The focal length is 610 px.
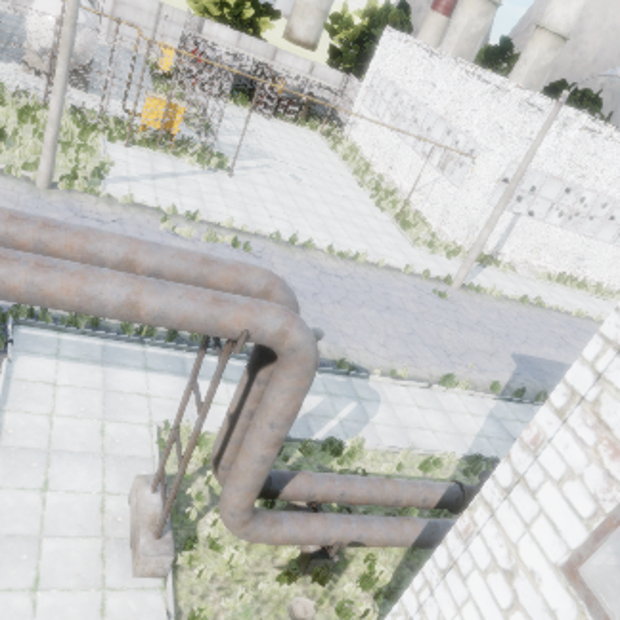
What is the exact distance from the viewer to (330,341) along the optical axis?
19.4 m

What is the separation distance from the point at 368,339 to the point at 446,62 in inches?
908

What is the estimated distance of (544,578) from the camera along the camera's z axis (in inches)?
204

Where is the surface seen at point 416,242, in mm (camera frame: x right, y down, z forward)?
(5359, -3323, 31326)

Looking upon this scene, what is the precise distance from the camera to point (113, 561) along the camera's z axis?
32.7 feet

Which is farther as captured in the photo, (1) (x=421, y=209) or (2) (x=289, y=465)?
(1) (x=421, y=209)

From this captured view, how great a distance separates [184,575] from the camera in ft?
33.6

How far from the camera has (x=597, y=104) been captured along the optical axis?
6012cm

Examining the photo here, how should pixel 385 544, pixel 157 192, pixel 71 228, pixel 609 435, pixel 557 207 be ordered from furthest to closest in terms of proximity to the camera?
1. pixel 557 207
2. pixel 157 192
3. pixel 385 544
4. pixel 71 228
5. pixel 609 435

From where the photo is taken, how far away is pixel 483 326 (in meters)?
25.5

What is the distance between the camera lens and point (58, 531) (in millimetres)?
10075

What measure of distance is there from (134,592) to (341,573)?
4.00 metres

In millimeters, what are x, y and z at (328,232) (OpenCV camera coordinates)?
(814, -3409, 28045)

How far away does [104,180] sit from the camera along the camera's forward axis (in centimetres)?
2339

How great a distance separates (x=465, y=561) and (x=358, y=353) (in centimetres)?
1343

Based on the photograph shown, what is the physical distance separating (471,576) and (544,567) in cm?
95

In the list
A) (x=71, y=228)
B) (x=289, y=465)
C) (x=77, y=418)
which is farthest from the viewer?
(x=289, y=465)

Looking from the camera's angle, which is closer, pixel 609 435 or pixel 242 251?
pixel 609 435

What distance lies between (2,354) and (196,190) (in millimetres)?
14412

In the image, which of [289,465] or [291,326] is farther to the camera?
[289,465]

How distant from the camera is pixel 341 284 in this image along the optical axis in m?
23.6

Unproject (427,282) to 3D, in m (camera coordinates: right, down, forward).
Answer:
(5.23, -1.14, 27.45)

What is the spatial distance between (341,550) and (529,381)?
13002mm
